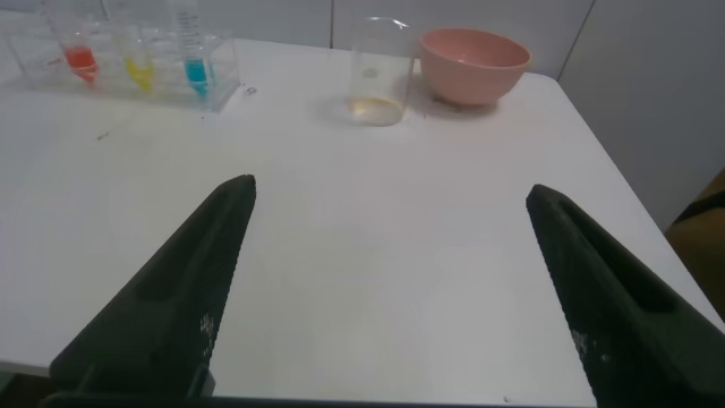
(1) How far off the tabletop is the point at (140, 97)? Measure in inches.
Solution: Around 0.0 in
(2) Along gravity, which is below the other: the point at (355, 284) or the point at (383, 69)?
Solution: The point at (355, 284)
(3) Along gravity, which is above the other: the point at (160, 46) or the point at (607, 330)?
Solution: The point at (607, 330)
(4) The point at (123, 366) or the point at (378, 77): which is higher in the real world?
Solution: The point at (123, 366)
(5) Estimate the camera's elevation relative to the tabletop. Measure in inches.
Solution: Around 9.3 in
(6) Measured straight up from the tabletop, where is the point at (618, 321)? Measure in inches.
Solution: Around 6.7 in
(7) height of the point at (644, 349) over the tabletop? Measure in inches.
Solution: Around 6.8 in
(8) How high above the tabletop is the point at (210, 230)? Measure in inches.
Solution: Around 6.6 in
